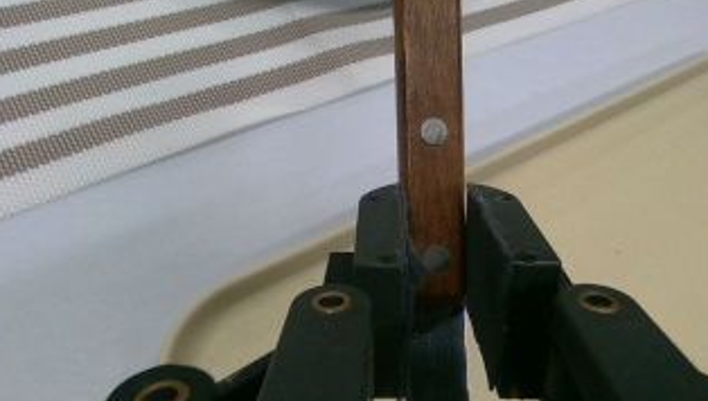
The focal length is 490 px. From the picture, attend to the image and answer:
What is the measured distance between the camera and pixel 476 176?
0.685 ft

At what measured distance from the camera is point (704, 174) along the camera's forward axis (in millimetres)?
244

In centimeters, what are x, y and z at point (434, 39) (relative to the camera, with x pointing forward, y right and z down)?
(10.1, 1.7, -3.3)

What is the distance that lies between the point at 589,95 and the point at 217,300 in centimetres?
21.7

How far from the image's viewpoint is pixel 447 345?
0.094 m

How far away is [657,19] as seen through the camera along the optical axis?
305 mm

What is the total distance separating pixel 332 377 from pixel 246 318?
119 millimetres

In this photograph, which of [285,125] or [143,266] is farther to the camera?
[285,125]

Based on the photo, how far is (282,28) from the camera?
9.33 inches

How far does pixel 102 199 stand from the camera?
0.182 meters

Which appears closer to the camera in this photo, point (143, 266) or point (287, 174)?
point (143, 266)

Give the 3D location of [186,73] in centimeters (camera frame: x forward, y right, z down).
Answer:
(21.5, -7.1, -5.4)

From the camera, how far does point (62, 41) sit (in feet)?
0.690

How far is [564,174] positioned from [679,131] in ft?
0.282

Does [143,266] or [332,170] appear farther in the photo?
[332,170]

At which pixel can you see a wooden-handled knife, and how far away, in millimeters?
(429,120), 99 millimeters

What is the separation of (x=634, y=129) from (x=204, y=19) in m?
0.220

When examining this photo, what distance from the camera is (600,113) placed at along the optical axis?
0.238m
